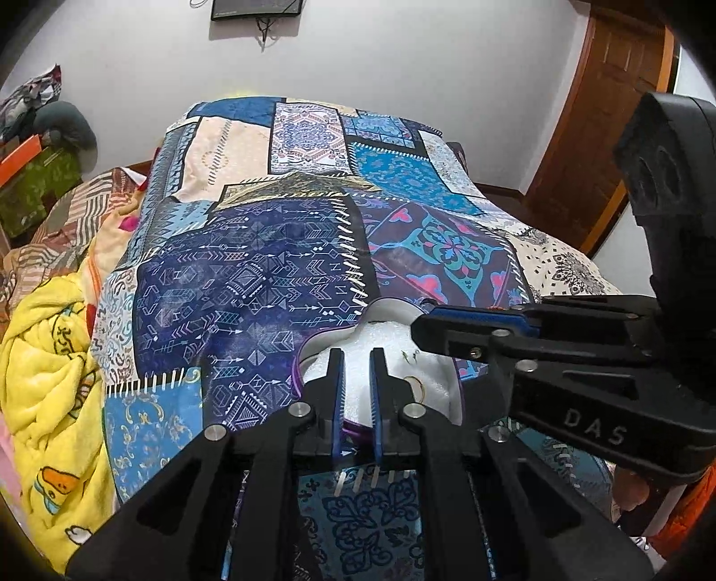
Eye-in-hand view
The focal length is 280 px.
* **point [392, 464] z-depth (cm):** 6.6
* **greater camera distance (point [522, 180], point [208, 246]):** point [522, 180]
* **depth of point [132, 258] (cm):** 23.9
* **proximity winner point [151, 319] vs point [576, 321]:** point [576, 321]
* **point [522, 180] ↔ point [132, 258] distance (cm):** 248.8
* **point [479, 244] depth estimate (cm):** 29.6
